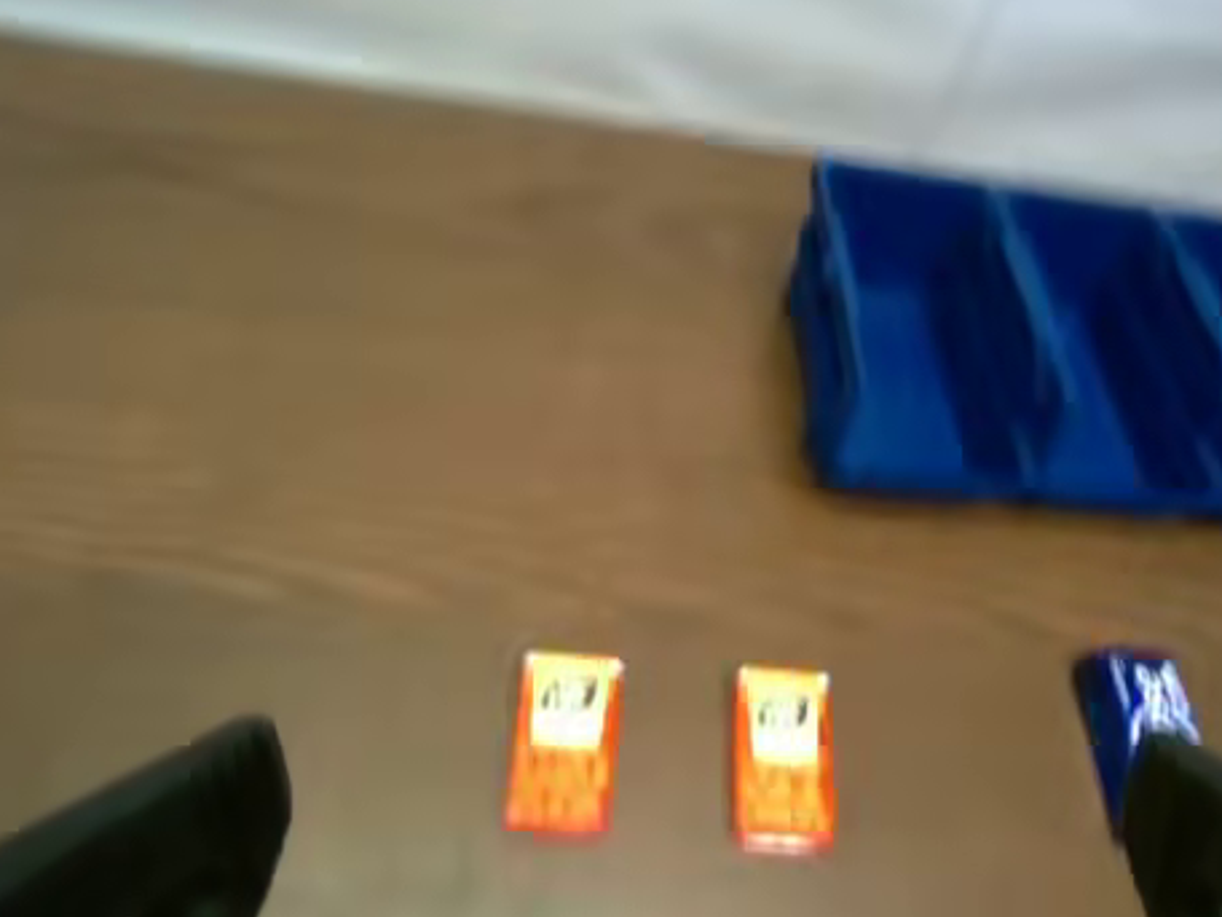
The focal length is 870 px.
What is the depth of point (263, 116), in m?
0.509
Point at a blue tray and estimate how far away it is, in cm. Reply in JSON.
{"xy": [1054, 400], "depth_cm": 38.0}
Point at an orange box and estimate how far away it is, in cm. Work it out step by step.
Location: (786, 778)
Edges: (785, 671), (785, 851)
Size in pixels = 851 - 671 = 180 px
Real size ≈ 6.6 cm
Depth = focal length * real size / size in pixels = 870 * 6.6 / 180 = 31.9 cm
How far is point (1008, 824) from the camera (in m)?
0.343
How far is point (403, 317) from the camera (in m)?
0.438
